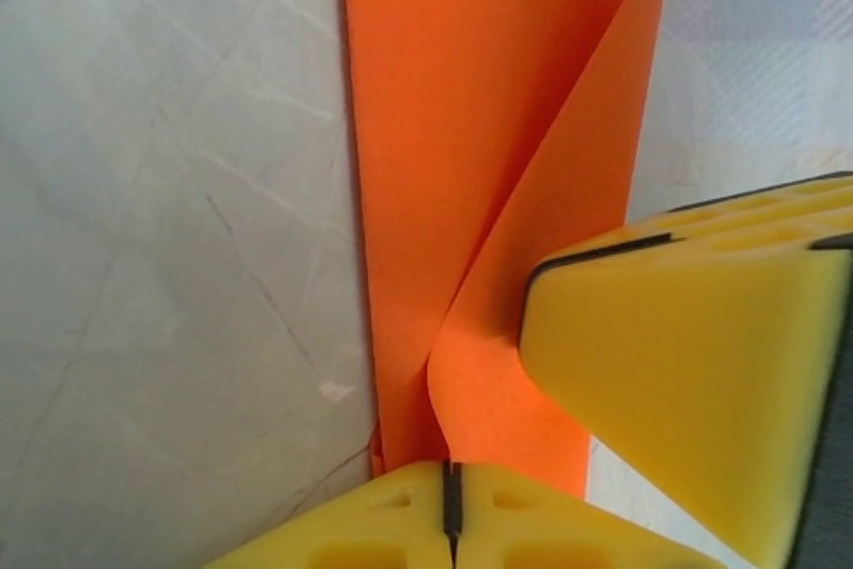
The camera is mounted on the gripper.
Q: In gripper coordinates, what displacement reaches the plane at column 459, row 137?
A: Right by 0.1 cm, up by 4.5 cm, forward by 1.9 cm.
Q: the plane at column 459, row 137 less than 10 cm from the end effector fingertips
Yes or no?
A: Yes.
